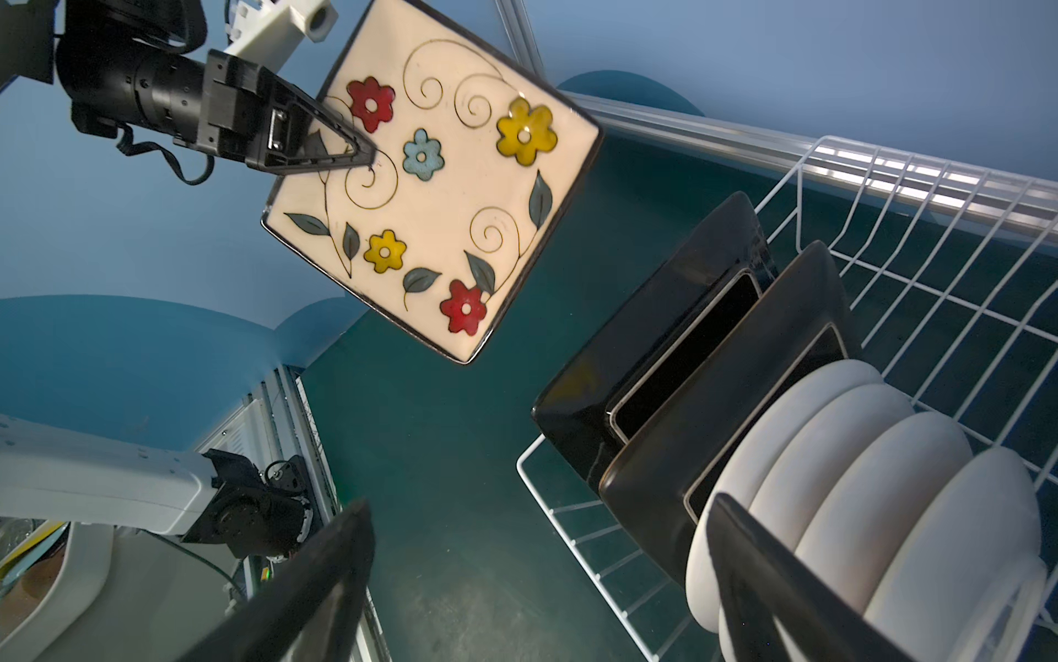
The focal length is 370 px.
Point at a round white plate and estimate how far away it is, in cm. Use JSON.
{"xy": [850, 373], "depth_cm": 22.2}
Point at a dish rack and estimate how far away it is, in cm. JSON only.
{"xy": [934, 309], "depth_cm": 35.6}
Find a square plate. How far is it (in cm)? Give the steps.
Position in the image: (427, 230)
Edge pixels: (352, 293), (501, 54)
Span in pixels = √((501 − 352)² + (293 − 54)²) = 282 px
True span ≈ 21.6 cm
Distance from the camera = focal length × true span ÷ span in pixels = 370 × 21.6 ÷ 282 = 28.3 cm
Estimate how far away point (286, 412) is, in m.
0.641
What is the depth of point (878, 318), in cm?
37.5
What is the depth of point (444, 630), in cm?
38.0
